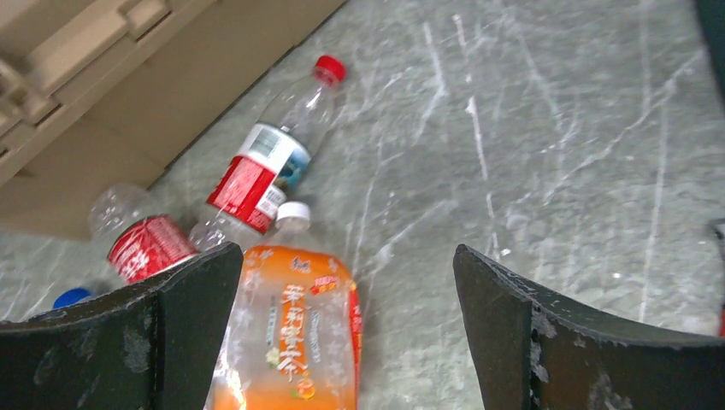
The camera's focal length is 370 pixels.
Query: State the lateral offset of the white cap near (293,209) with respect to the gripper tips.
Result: 58 mm left
